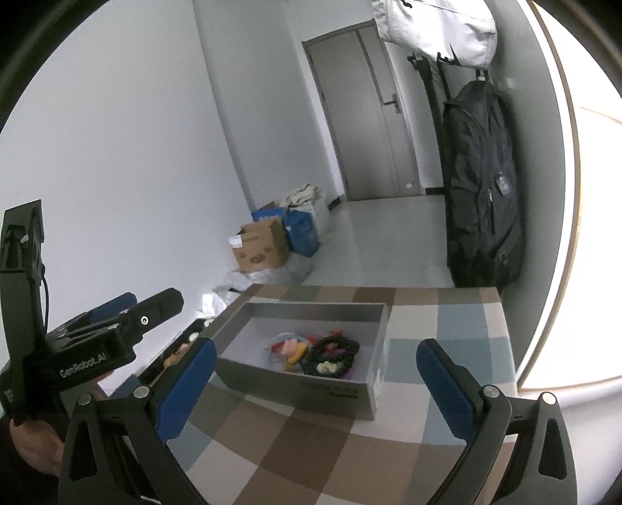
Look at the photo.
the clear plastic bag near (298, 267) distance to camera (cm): 128.8
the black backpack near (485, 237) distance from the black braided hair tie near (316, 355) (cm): 37.0
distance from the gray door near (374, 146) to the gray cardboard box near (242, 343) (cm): 242.3
